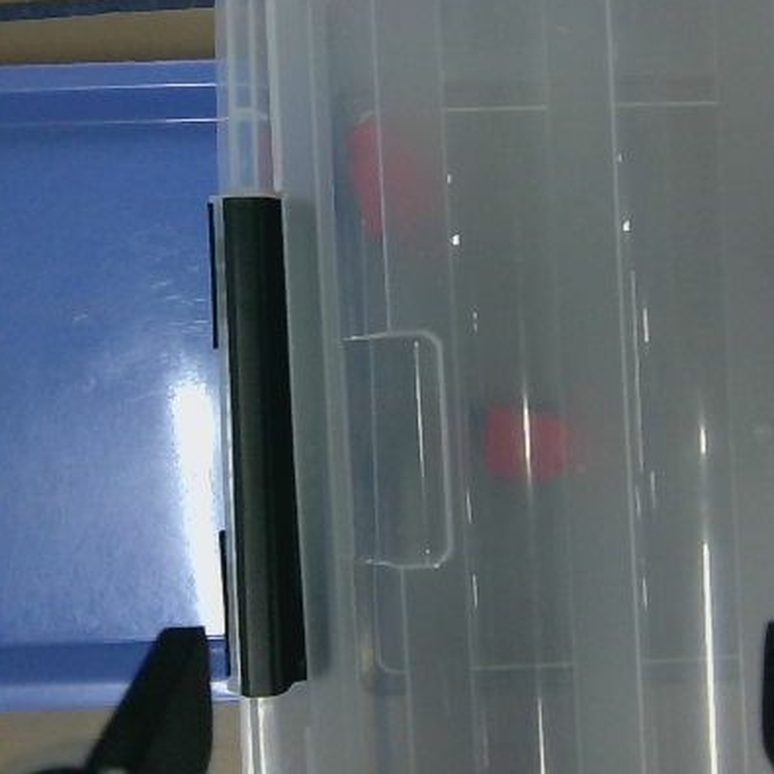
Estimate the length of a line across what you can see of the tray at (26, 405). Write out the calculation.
Physical size ≈ 33.2 cm
Edges: (5, 66), (21, 707)
Size in the image = √((21 − 5)² + (707 − 66)²) = 641 px
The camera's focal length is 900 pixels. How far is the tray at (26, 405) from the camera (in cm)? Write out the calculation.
Distance = focal length × physical size ÷ size in the image = 900 × 33.2 ÷ 641 = 46.6 cm
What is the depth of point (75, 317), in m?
0.486
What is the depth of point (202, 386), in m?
0.488
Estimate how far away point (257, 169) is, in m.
0.320
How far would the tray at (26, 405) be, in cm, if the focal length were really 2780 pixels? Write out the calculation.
Distance = focal length × physical size ÷ size in the image = 2780 × 33.2 ÷ 641 = 144.0 cm
